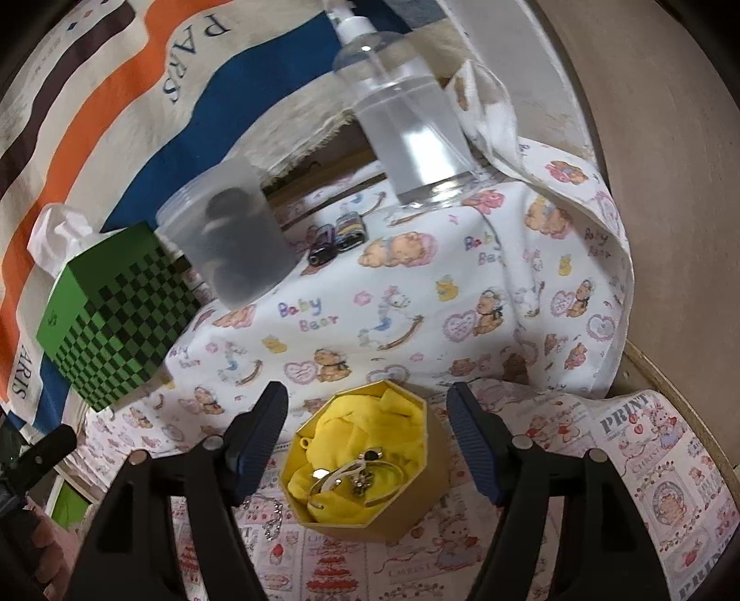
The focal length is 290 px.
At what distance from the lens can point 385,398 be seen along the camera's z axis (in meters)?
0.211

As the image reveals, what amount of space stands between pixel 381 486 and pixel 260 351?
134mm

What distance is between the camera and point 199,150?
216mm

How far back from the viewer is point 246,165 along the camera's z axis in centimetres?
18.1

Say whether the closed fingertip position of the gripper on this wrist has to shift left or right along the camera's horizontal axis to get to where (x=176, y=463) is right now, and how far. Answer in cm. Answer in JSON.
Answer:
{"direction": "left", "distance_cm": 5.9}

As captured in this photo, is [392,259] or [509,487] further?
[392,259]

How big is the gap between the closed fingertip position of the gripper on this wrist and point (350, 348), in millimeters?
77

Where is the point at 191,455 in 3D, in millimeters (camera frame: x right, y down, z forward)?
(-51, 41, 62)

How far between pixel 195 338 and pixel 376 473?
0.590 feet

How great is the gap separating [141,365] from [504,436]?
26.6 cm

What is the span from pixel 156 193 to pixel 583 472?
0.379m

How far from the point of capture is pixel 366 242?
0.613 feet

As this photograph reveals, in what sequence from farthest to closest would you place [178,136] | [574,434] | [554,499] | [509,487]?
[178,136]
[574,434]
[554,499]
[509,487]

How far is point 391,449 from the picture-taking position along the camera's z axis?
0.190 meters

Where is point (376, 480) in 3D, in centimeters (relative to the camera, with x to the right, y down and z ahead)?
(0.6, 11.9, 17.5)

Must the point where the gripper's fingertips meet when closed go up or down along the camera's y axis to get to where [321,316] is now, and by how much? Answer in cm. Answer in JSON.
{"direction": "up", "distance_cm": 3.3}

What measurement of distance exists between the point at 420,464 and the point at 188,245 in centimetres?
22.5

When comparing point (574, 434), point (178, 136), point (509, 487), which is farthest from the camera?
point (178, 136)

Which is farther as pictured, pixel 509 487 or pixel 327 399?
pixel 327 399

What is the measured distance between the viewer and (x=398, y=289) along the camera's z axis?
0.182 meters

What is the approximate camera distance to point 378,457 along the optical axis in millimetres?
192

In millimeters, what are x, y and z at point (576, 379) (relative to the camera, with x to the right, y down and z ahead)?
(226, 74, 241)

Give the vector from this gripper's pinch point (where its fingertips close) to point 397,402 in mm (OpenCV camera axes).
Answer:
(21, 32, 76)

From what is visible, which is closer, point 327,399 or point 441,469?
point 441,469

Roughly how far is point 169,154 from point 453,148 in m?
0.274

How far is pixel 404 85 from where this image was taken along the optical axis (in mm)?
155

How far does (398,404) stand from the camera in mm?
204
